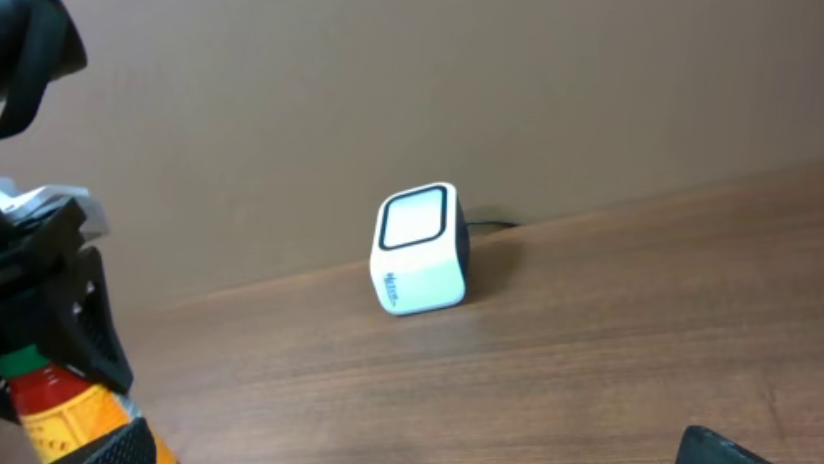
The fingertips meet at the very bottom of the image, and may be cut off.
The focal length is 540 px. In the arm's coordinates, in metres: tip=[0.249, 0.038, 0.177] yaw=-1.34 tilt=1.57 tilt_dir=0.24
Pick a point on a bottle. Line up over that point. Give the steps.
Bottle: pixel (72, 411)
Going straight down, the gripper lands: below the image
Offset right in the image ~ -0.195 m
Offset up in the image ~ 0.131 m
Image right, in the arm's axes = (cos(yaw), sin(yaw)) = (cos(-1.34), sin(-1.34)) = (0.229, -0.973)
Image up, in the arm's axes = (-sin(yaw), cos(yaw)) = (0.973, 0.229)
Move = offset right * image right + offset up * image up = -0.195 * (0.229, -0.973) + 0.131 * (0.973, 0.229) = (0.083, 0.220) m
New position = tip + move = (0.249, 0.038) + (0.083, 0.220) = (0.332, 0.258) m
Distance to move = sqrt(0.083**2 + 0.220**2) = 0.235 m
Lined up already (within 0.02 m)? 0.235 >= 0.02, so no
